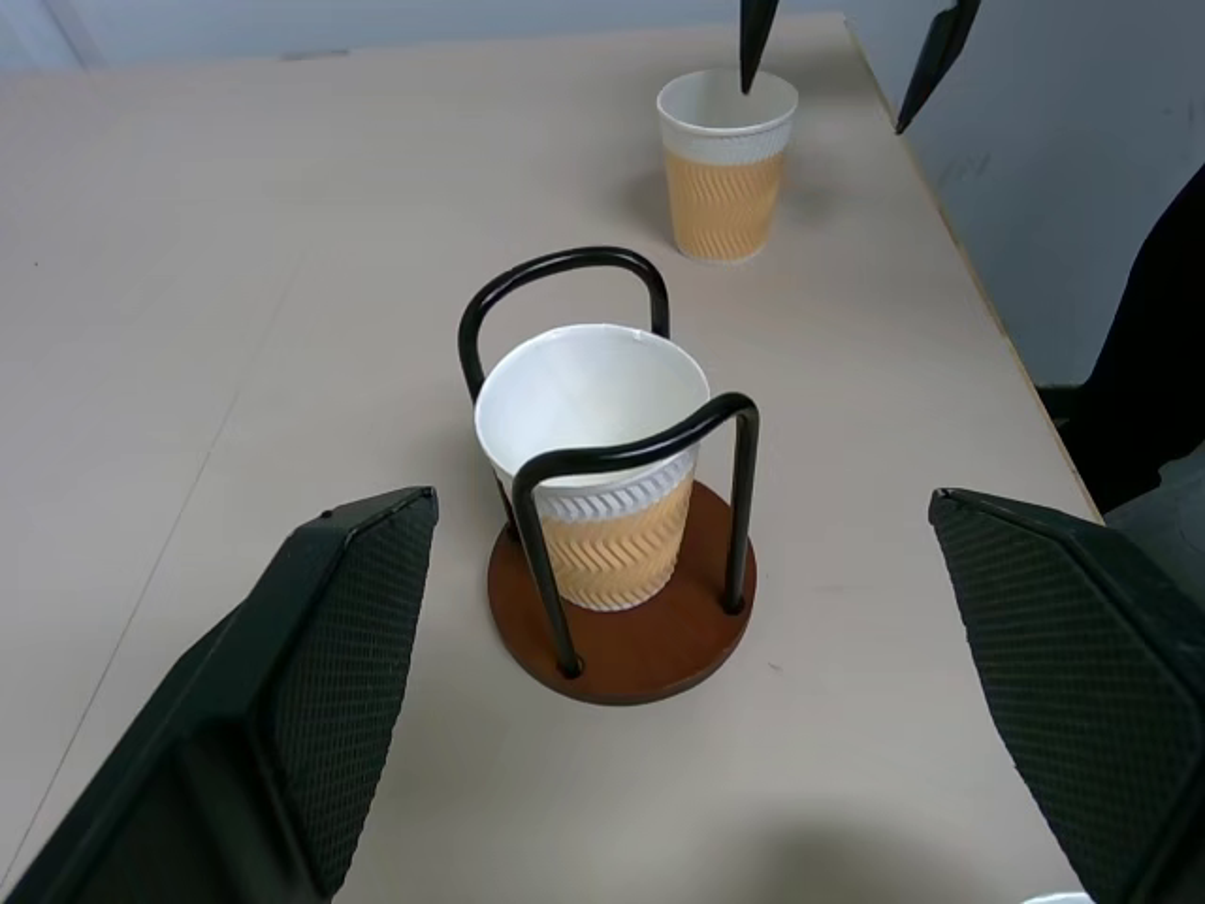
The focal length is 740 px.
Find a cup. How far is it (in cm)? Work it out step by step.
Position in the image: (725, 136)
Edge pixels: (727, 70), (727, 262)
Apparent size = 262 − 70 = 192 px
Physical size ≈ 9.9 cm
Depth = focal length × physical size ÷ apparent size = 740 × 9.9 ÷ 192 = 38.2 cm
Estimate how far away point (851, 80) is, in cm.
53.6
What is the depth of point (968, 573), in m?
0.096
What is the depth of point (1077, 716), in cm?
7.3
